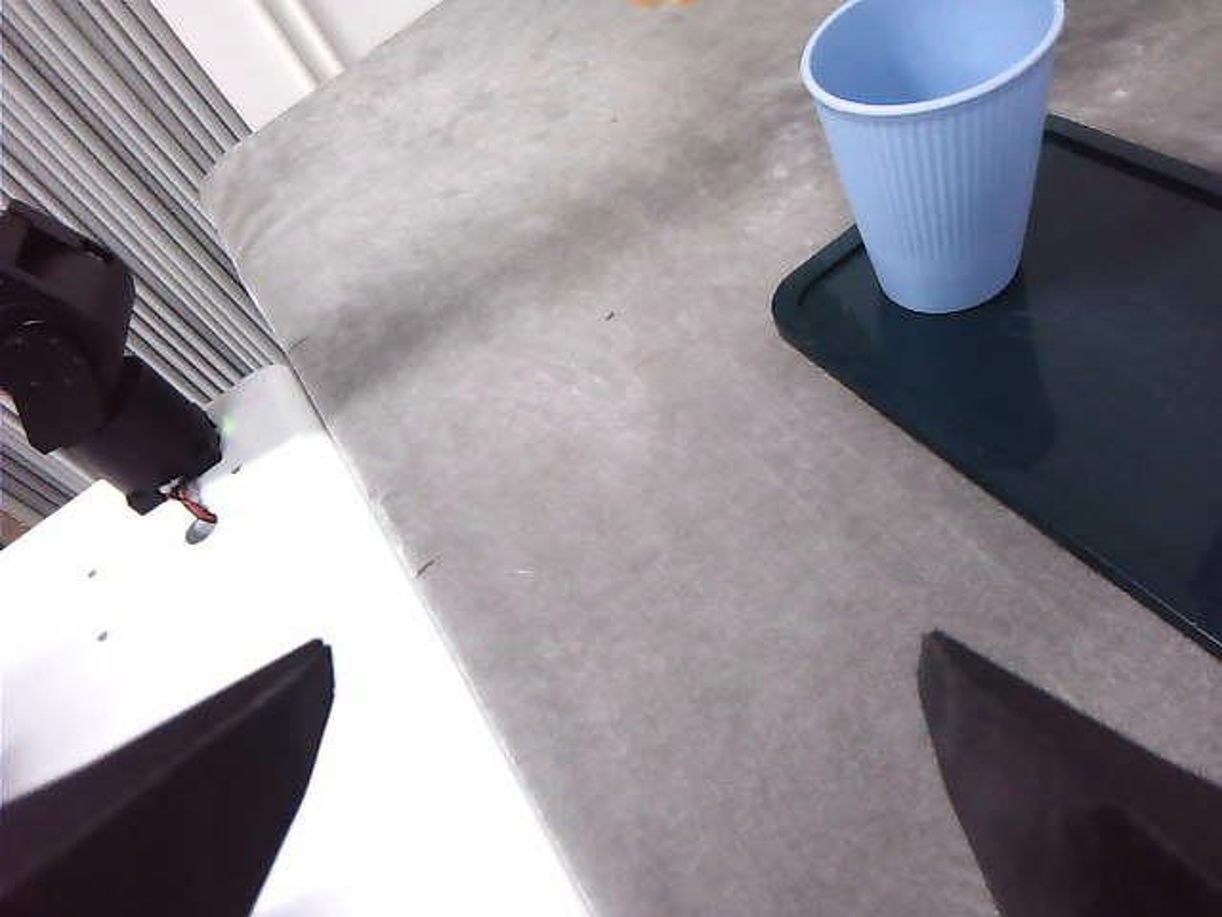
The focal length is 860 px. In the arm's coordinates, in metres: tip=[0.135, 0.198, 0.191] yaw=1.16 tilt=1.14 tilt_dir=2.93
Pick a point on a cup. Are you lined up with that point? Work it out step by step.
Cup: pixel (934, 151)
Where the gripper would land if it went straight down: below the picture
Gap right in the picture ≈ 0.079 m
Gap up in the picture ≈ 0.207 m
Picture right, in the arm's axes = (cos(yaw), sin(yaw)) = (cos(1.16), sin(1.16)) = (0.399, 0.917)
Picture up, in the arm's axes = (-sin(yaw), cos(yaw)) = (-0.917, 0.399)
Move = gap right × picture right + gap up × picture up = 0.079 × (0.399, 0.917) + 0.207 × (-0.917, 0.399) = (-0.158, 0.155) m
Target = tip + move = (0.135, 0.198) + (-0.158, 0.155) = (-0.023, 0.353) m
Distance to move = √((-0.158)² + 0.155²) = 0.221 m
Lined up (within 0.02 m)? 0.221 ≥ 0.02, so no
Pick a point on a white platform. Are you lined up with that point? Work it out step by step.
White platform: pixel (189, 667)
Where the gripper would land if it went straight down: below the picture
Gap right in the picture ≈ -0.288 m
Gap up in the picture ≈ 0.134 m
Picture right, in the arm's axes = (cos(yaw), sin(yaw)) = (cos(1.16), sin(1.16)) = (0.399, 0.917)
Picture up, in the arm's axes = (-sin(yaw), cos(yaw)) = (-0.917, 0.399)
Move = gap right × picture right + gap up × picture up = -0.288 × (0.399, 0.917) + 0.134 × (-0.917, 0.399) = (-0.238, -0.211) m
Target = tip + move = (0.135, 0.198) + (-0.238, -0.211) = (-0.103, -0.013) m
Distance to move = √((-0.238)² + (-0.211)²) = 0.318 m
Lined up (within 0.02 m)? 0.318 ≥ 0.02, so no
